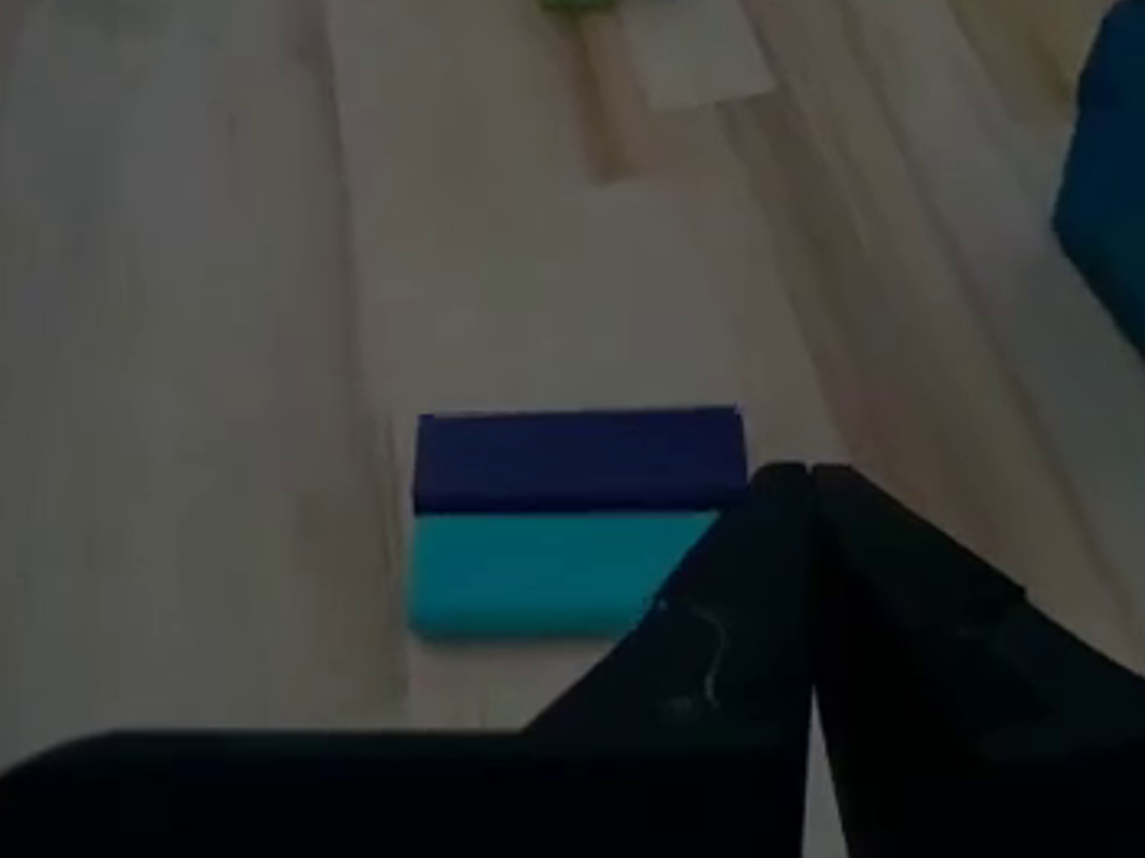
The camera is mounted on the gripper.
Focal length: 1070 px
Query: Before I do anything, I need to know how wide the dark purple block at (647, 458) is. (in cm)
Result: 2.3
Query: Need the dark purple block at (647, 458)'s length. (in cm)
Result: 7.5
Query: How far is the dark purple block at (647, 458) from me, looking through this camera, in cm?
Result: 24.7
